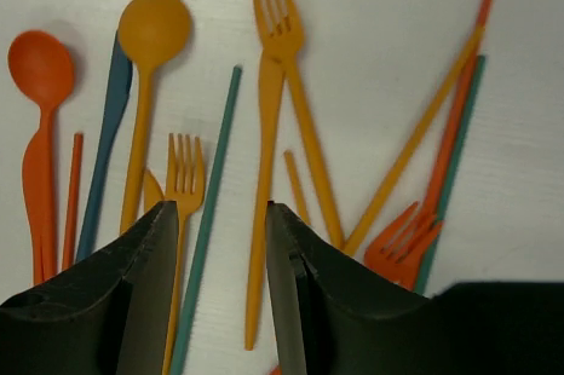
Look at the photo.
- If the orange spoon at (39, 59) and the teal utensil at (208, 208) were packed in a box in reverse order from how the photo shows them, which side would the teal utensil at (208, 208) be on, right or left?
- left
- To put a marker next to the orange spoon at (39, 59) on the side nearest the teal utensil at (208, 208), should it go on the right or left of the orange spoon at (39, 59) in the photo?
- right
